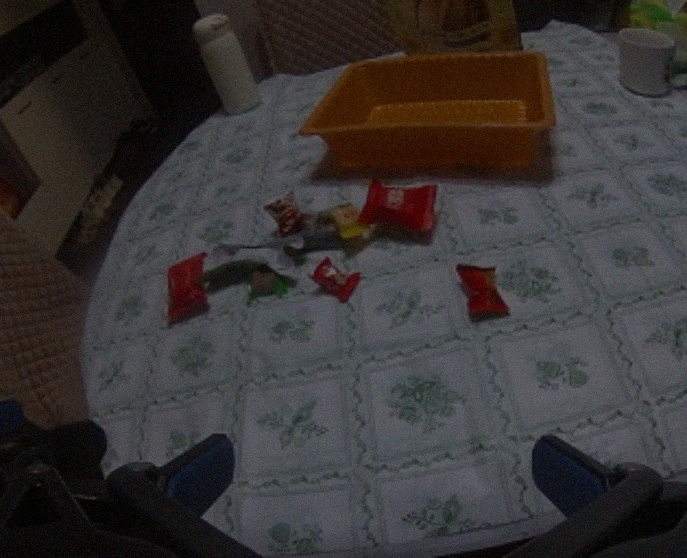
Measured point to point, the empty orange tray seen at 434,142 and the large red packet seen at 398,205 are 10.8 cm apart.
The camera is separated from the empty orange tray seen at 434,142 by 47.2 cm.
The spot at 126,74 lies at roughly 289.3 cm from the camera.
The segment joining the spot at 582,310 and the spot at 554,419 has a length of 9.9 cm.
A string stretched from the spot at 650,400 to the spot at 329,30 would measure 133.1 cm.
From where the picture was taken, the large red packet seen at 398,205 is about 41.4 cm away.
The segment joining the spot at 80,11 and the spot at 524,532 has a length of 355.6 cm.
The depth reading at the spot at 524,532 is 23.3 cm.
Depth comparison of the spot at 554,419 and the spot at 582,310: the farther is the spot at 582,310.
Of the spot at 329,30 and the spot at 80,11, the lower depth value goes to the spot at 329,30.
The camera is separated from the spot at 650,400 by 26.0 cm.
